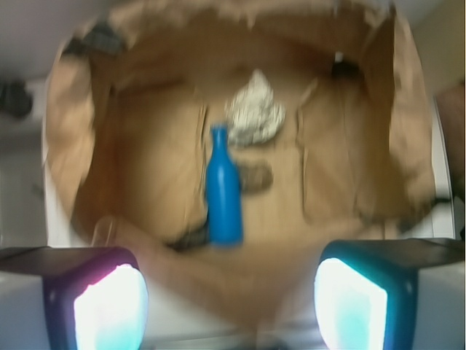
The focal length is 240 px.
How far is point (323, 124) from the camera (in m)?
0.241
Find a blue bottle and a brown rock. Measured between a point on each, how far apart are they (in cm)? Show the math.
Blue bottle: at (223, 195), depth ~ 21.8 cm
Brown rock: at (255, 177), depth ~ 22.0 cm
Gap in the image plane ~ 3.3 cm
Depth gap = 22.0 - 21.8 = 0.2 cm
Total distance = sqrt(gap in the image plane**2 + depth gap**2) = sqrt(3.3**2 + 0.2**2) = 3.3 cm
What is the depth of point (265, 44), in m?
0.213
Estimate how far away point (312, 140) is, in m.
0.241
